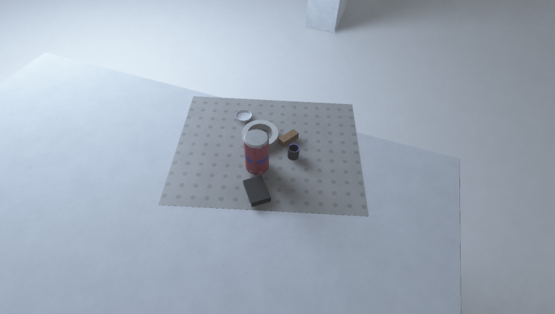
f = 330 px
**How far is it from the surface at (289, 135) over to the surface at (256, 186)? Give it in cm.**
about 21 cm

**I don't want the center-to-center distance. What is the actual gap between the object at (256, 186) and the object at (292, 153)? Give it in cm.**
about 11 cm

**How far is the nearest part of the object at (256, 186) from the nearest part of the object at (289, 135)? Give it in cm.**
about 13 cm

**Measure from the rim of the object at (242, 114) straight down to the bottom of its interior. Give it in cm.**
about 1 cm

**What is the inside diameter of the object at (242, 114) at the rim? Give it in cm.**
about 5 cm

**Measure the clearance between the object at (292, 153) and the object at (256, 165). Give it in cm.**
about 6 cm

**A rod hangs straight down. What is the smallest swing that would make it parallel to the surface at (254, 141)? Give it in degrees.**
about 89 degrees

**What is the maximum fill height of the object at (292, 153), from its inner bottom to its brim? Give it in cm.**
about 3 cm

